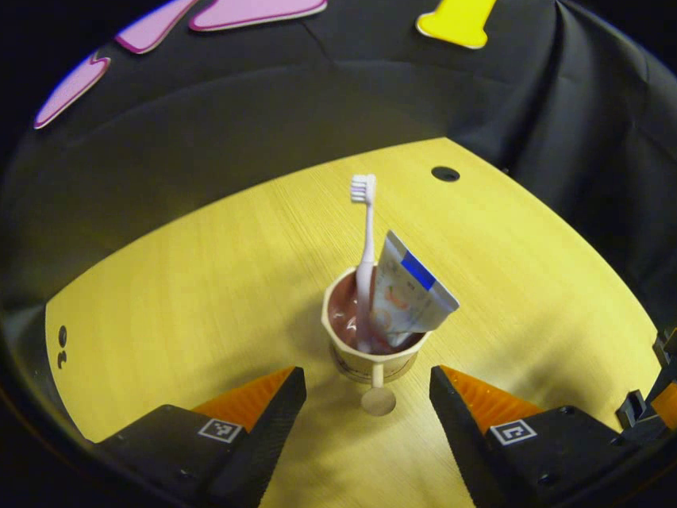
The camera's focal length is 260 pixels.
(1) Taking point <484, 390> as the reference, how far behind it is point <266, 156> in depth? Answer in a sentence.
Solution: Depth-wise, point <266, 156> exceeds point <484, 390> by 27.5 centimeters.
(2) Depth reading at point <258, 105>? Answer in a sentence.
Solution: Along the camera's viewing axis, point <258, 105> is 27.5 centimeters out.
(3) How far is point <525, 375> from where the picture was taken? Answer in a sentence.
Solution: The distance between the lens and point <525, 375> is 19.7 centimeters.
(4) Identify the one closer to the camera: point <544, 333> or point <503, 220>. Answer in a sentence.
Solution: Comparing how far point <544, 333> and point <503, 220> are from the camera, the nearer is point <544, 333>.
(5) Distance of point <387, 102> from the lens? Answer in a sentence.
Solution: The distance between the camera and point <387, 102> comes out to 35.1 centimeters.
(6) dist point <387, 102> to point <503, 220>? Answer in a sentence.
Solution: Measured point to point, point <387, 102> and point <503, 220> are 29.9 centimeters apart.
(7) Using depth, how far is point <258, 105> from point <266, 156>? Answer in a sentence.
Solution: The distance from point <258, 105> to point <266, 156> is 10.4 centimeters.
